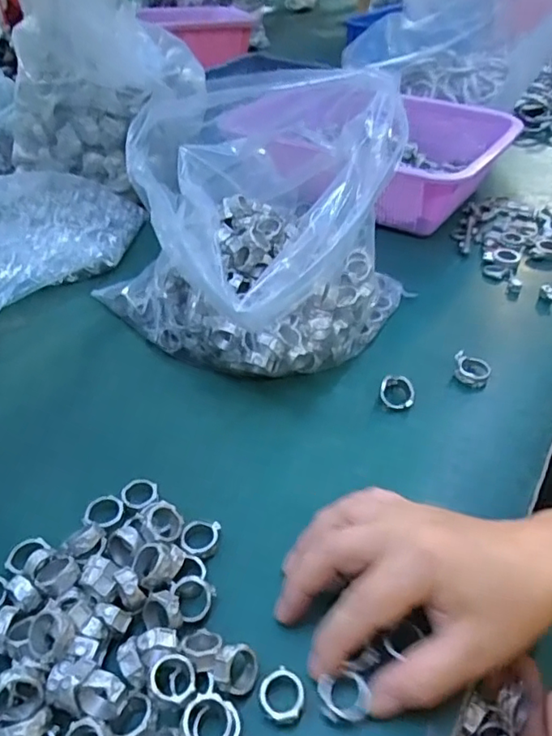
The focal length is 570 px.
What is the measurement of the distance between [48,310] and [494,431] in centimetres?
38.9

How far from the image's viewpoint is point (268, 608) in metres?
0.318

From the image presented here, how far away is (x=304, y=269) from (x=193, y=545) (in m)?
0.178

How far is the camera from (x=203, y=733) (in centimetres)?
25.8

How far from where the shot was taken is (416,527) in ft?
0.903

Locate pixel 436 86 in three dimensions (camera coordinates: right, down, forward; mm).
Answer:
(202, -354, 720)

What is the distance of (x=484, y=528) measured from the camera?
0.287 meters

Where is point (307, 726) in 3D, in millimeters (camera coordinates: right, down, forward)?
(14, 164, 260)

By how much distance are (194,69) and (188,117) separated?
4.7cm

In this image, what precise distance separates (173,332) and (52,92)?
0.968ft

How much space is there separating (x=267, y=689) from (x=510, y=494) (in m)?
0.191

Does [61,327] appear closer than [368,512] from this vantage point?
No

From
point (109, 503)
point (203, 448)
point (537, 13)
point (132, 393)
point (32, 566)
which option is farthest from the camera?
point (537, 13)

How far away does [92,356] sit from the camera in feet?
1.540

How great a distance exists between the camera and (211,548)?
0.325m

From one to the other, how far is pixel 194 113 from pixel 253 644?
20.77 inches

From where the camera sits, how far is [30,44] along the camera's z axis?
22.49 inches

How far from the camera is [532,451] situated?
1.255ft

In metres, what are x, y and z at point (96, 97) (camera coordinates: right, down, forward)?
(-0.171, -0.257, 0.545)

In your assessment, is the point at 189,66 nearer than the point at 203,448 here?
No

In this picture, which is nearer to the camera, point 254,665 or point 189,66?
point 254,665

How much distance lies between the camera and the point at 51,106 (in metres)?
0.557

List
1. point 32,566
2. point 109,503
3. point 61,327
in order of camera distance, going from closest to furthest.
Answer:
point 32,566, point 109,503, point 61,327
